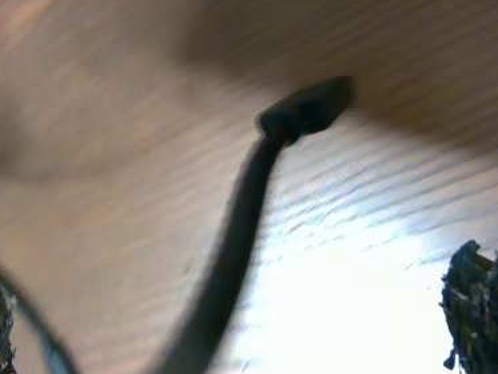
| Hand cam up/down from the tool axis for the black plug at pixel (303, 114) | Up |
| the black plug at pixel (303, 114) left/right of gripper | Right |
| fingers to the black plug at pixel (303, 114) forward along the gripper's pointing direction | 7.8 centimeters |
